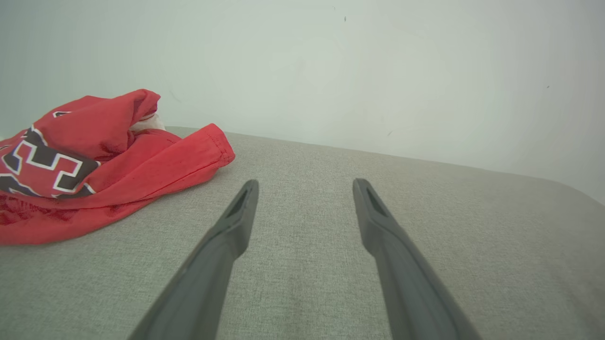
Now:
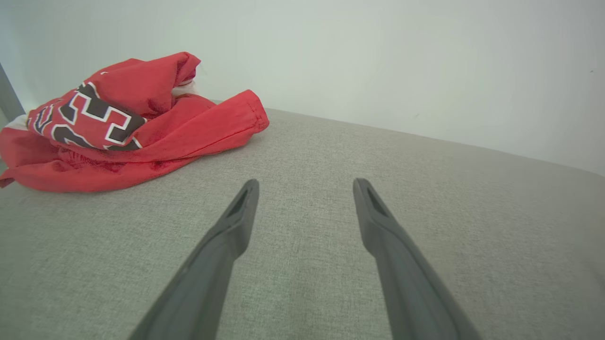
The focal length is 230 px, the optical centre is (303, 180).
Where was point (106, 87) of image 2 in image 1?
[54, 133]
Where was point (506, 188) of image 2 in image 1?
[472, 209]
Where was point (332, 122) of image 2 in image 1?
[304, 147]
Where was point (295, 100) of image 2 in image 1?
[268, 123]
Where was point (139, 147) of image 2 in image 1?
[92, 193]
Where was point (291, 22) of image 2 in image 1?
[261, 48]
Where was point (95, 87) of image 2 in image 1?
[41, 134]
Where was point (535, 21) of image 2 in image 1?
[491, 43]
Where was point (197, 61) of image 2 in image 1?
[157, 97]
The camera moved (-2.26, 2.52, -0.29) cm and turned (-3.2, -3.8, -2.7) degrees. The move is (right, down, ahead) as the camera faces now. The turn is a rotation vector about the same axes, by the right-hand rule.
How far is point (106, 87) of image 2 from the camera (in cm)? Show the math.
In image 1: (54, 133)
Lens distortion: too large to triangulate
Depth ≈ 21.6 cm
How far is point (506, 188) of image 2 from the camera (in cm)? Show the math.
In image 1: (472, 209)
Lens distortion: small
Corrected for the turn = (472, 209) rotated by (3.2, 3.8, 2.7) degrees = (494, 206)
Disparity in y = 206 - 188 = 18 px
Pixels from centre = 206 - 180 = 26 px
Depth = (focal length × move down - pixels from centre × move ahead) / disparity = (230 × 2.52 - 26 × (-0.29)) / 18 = (579.6 - (-7.54)) / 18 = 587.14 / 18 = 32.6 cm
